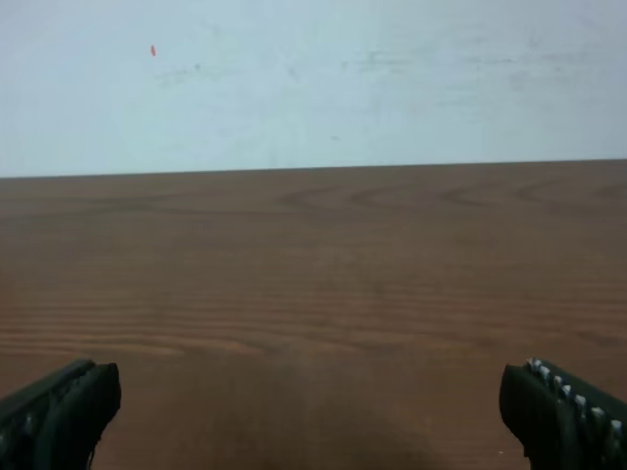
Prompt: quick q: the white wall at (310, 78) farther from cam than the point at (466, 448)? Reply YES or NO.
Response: YES

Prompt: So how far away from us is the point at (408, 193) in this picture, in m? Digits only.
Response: 0.537

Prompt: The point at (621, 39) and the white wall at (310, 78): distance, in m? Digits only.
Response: 0.399

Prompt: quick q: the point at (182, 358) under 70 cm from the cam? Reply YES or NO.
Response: YES

